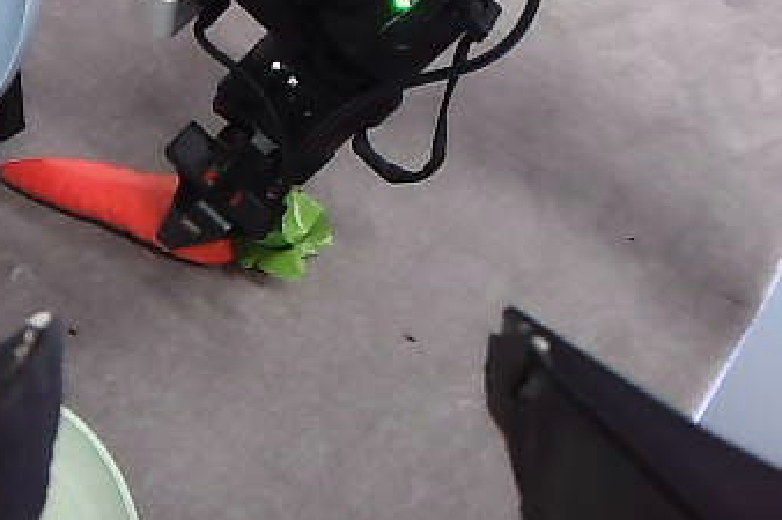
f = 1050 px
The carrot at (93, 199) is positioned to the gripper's left.
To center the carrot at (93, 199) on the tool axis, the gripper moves 9.7 cm to the left and 14.9 cm down.
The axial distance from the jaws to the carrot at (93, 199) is 38.0 cm.
